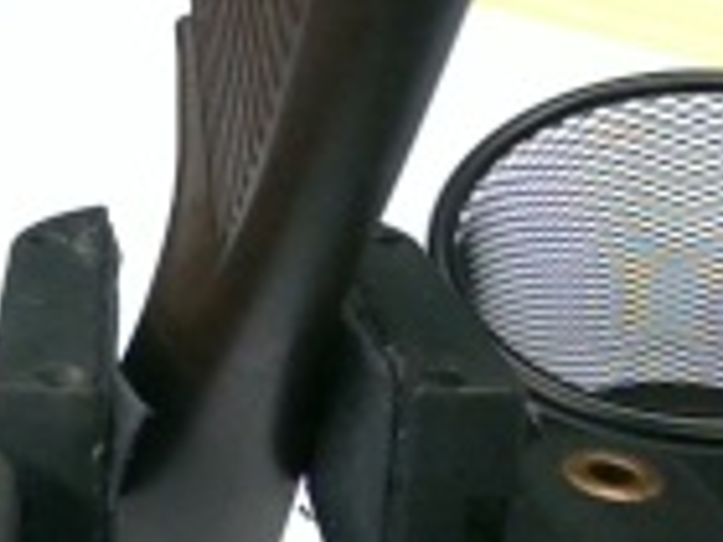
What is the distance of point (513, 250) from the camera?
24.4cm

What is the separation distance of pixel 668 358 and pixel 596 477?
20.7cm

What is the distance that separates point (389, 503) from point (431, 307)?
0.017 m

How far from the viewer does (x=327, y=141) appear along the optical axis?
0.072 m

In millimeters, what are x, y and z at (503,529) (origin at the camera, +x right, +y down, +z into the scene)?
(9, 17, 76)

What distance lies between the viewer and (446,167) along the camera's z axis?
379 mm

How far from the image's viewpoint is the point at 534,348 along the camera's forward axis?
0.267m

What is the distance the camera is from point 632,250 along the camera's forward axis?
258 mm

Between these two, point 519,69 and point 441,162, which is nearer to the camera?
point 441,162

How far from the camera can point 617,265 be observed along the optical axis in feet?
0.856

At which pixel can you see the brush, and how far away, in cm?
[312,183], 7.4 cm

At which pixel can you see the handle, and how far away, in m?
[234, 472], 0.092 m

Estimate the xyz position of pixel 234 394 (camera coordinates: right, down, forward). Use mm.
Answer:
(-10, 9, 87)

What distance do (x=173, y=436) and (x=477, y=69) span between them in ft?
1.115

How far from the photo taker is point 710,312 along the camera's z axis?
10.51 inches

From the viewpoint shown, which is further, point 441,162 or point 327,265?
point 441,162

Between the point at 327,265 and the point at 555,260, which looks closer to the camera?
the point at 327,265

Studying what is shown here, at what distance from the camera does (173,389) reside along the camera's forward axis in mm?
88

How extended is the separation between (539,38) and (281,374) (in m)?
0.354
